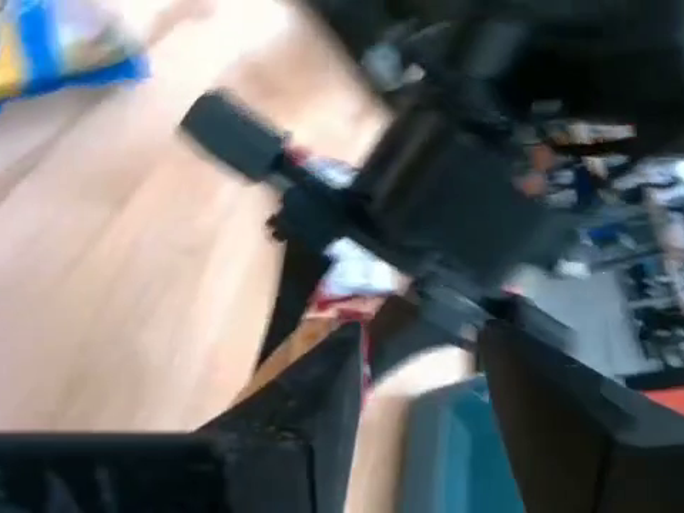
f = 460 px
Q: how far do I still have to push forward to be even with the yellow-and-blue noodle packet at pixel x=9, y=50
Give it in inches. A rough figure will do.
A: about 6 inches
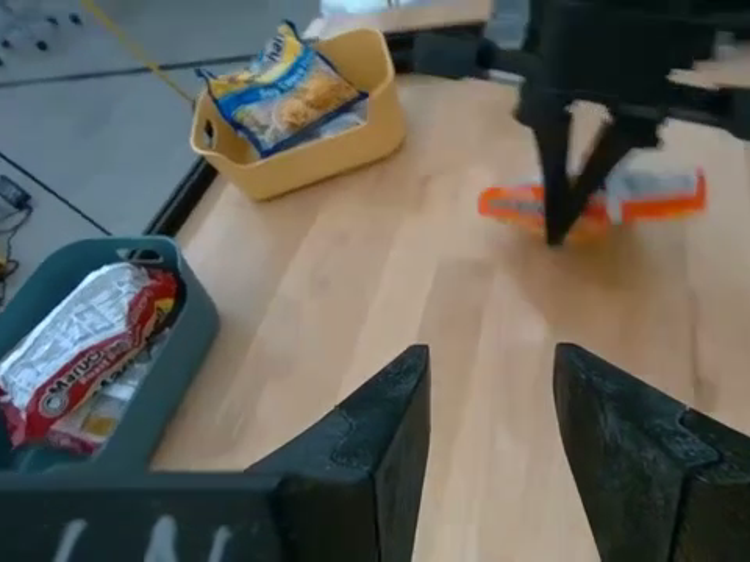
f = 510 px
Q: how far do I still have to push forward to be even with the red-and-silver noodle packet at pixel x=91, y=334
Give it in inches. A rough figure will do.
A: about 8 inches
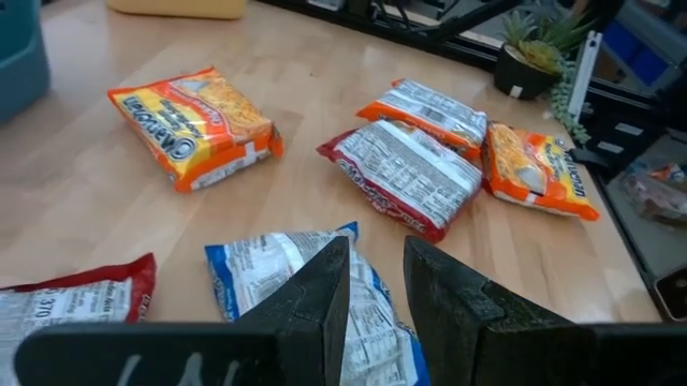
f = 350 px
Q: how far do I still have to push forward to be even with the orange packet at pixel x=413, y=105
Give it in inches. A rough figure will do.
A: about 12 inches
